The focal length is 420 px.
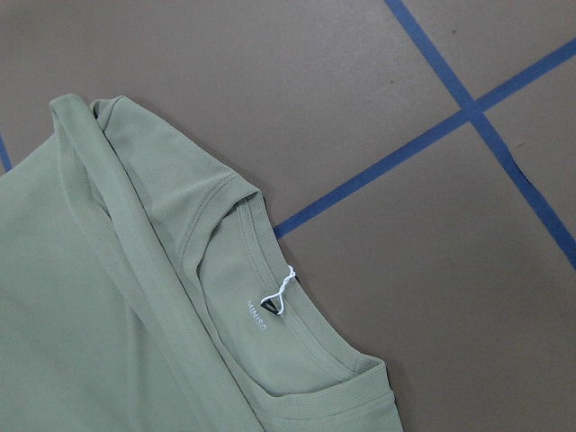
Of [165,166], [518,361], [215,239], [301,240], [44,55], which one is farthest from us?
[44,55]

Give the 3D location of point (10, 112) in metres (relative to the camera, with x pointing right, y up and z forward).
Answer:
(-0.301, 0.110, 0.447)

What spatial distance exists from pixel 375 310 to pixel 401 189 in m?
0.090

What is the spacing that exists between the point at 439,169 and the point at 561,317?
12.1cm

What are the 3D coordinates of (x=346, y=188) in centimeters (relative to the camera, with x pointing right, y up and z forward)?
(4.3, 2.0, 31.7)

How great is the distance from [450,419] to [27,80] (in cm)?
50.6

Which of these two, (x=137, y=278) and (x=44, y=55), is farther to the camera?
(x=44, y=55)

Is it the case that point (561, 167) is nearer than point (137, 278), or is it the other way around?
point (561, 167)

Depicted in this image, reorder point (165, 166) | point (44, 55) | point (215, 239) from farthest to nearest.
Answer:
1. point (44, 55)
2. point (165, 166)
3. point (215, 239)

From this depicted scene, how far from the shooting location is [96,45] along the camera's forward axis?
16.39 inches

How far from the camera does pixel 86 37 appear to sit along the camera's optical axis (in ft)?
1.385

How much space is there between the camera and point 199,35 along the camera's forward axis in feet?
1.234

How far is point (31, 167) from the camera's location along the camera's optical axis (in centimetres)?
42.7

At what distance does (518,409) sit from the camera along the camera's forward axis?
0.868 ft

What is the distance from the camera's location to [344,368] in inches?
11.82

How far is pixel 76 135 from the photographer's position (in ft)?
1.346

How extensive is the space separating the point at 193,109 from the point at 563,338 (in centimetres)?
32.8

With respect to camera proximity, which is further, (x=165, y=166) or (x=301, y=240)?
(x=165, y=166)

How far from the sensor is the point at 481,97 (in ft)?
0.957

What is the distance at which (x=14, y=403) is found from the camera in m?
0.400

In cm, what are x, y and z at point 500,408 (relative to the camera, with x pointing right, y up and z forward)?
(13.7, -12.5, 26.8)

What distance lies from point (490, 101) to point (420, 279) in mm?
133

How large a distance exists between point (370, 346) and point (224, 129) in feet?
0.691
